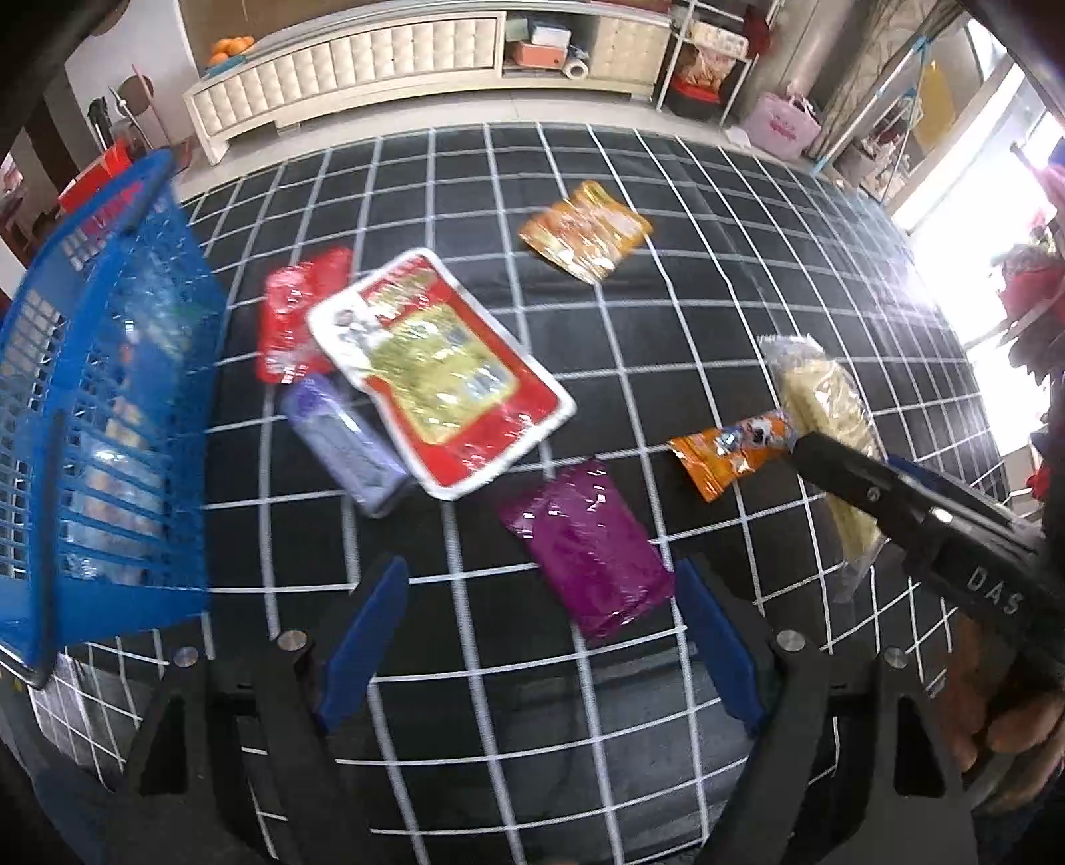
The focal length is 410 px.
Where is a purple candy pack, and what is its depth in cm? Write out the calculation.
Location: (578, 527)
Opposite edges: (546, 577), (635, 520)
Apparent span = √((635 - 546)² + (577 - 520)²) = 106 px
Actual span ≈ 5.1 cm
Distance from the camera = focal length · actual span / apparent span = 410 · 5.1 / 106 = 19.7 cm
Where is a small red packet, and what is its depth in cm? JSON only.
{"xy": [290, 352], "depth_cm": 20.0}
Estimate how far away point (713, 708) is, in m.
0.169
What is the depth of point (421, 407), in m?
0.197
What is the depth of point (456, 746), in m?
0.153
